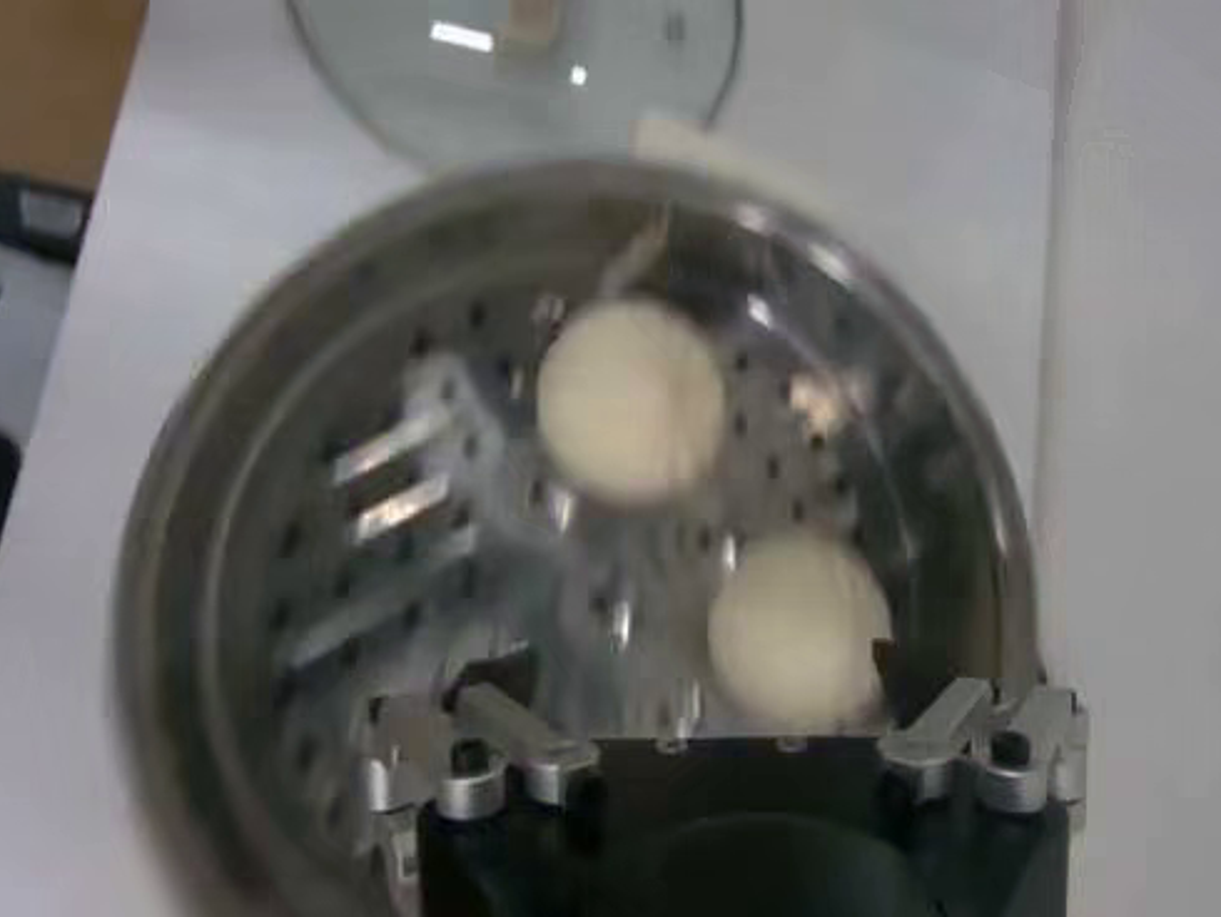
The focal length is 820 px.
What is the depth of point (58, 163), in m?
1.047
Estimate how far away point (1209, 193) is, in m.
0.613
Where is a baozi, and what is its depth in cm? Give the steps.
Pixel: (796, 624)
Endpoints: (708, 629), (890, 629)
Span in pixels = 890 - 708 = 182 px
True span ≈ 7.0 cm
Distance = focal length * true span / span in pixels = 820 * 7.0 / 182 = 31.5 cm
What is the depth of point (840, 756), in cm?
16.2
